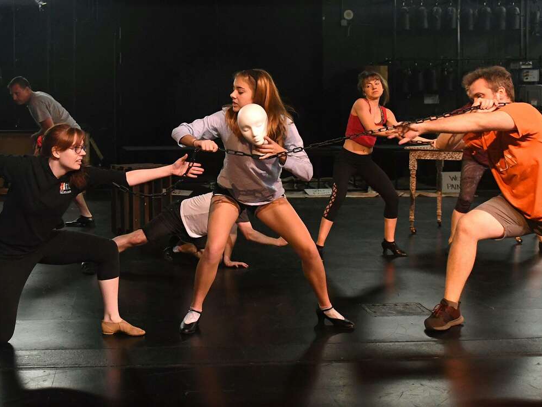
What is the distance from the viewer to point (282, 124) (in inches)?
156

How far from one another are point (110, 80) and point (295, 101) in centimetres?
298

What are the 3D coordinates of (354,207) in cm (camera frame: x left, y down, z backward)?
(-101, 5, -960)

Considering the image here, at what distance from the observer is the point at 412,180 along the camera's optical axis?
7.72 m

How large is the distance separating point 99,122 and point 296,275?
7790mm

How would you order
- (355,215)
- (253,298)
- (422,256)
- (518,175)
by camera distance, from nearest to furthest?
(518,175), (253,298), (422,256), (355,215)

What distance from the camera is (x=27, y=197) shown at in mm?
3792

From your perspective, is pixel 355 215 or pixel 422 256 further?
pixel 355 215

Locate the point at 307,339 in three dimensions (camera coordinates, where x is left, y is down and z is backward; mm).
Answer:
(-182, 684, -3984)

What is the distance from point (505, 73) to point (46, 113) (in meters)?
5.48

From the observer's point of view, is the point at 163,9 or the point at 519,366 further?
the point at 163,9

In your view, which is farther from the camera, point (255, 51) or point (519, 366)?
point (255, 51)

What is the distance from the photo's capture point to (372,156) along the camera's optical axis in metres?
12.0

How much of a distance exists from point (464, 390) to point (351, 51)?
9.97 m

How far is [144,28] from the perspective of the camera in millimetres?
12618

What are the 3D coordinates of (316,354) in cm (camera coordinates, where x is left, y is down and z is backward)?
(-21, 71, -372)

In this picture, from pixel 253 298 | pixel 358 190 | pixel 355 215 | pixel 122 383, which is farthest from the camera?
pixel 358 190

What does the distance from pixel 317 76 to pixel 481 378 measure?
9999 millimetres

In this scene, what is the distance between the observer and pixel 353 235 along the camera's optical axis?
746 cm

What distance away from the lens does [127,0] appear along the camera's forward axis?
41.0ft

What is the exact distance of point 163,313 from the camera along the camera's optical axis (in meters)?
4.55

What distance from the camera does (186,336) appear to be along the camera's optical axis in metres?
4.06

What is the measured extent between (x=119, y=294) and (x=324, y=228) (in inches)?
76.4
